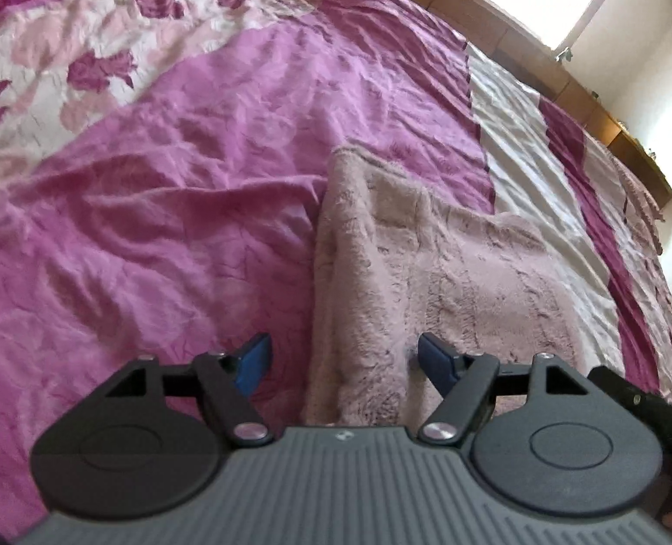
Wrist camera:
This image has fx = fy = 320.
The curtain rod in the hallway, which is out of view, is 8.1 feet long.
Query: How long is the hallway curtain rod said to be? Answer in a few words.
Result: 8.1 feet
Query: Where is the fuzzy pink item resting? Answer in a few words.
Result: On the purple and patterned bedding.
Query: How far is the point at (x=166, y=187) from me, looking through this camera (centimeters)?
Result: Around 20.3 centimeters.
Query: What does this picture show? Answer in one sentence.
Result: A folded fuzzy pink cloth item lies on purple and floral patterned bedding, with a dark gripper in the foreground.
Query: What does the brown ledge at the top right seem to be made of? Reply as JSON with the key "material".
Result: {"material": "wood"}
